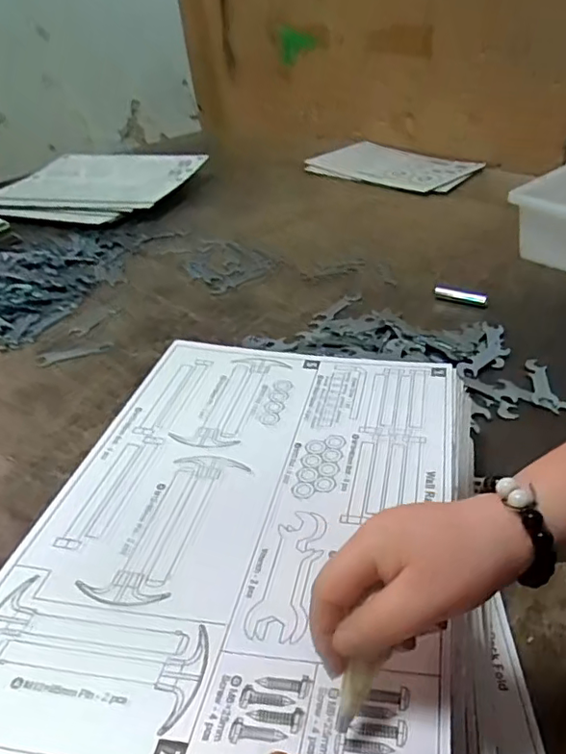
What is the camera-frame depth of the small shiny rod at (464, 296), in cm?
80.3
